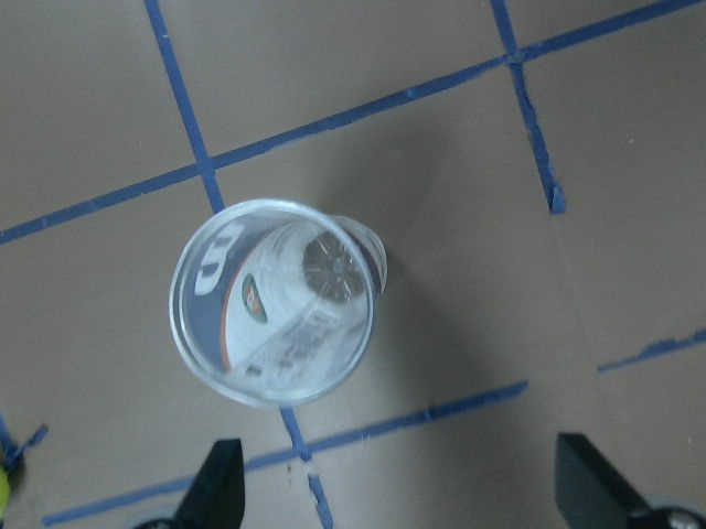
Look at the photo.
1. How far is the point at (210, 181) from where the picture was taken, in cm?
39.7 cm
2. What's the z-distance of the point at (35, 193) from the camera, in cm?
40.8 cm
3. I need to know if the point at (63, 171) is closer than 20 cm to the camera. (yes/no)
no
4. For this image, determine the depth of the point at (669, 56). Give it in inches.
14.4 in
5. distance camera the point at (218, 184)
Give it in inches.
15.6 in
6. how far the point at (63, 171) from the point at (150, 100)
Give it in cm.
9.1 cm
